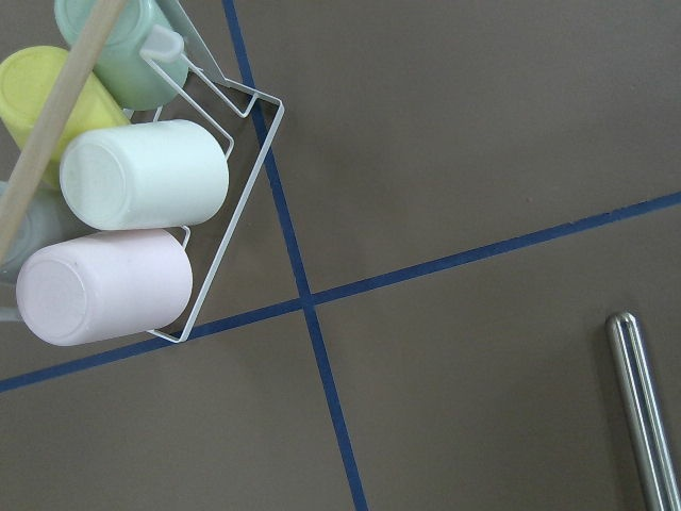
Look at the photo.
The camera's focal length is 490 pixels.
Question: Pixel (13, 252) is less than 0.2 m from camera, true? Return a boolean.
Answer: False

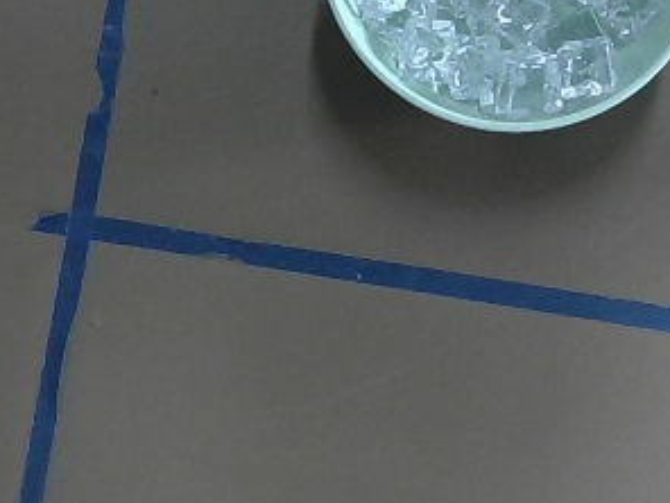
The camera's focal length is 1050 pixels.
Question: Pixel (410, 109) is less than 1 m from camera, true? Return a boolean.
Answer: True

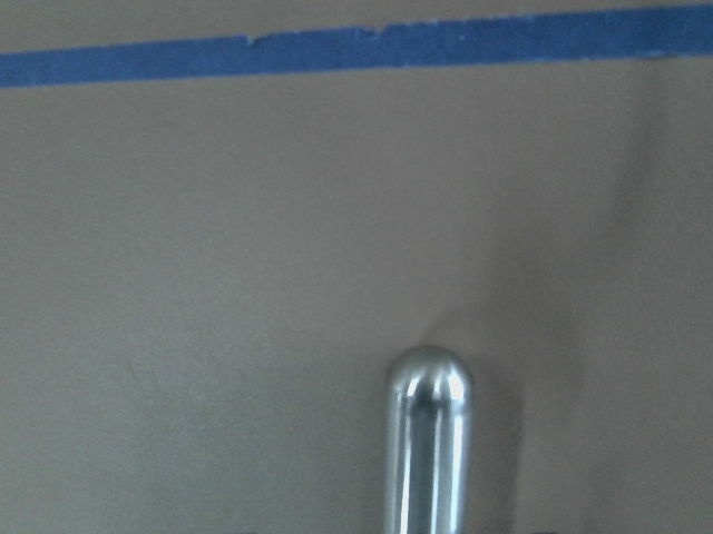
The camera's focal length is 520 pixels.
Question: Pixel (129, 49) is less than 0.12 m from camera, true? Return a boolean.
Answer: False

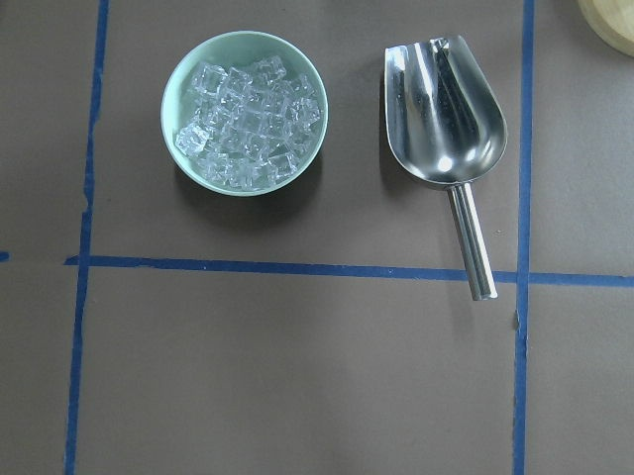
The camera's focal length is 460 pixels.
Question: Pixel (241, 22) is less than 0.6 m from camera, true? Return a boolean.
Answer: True

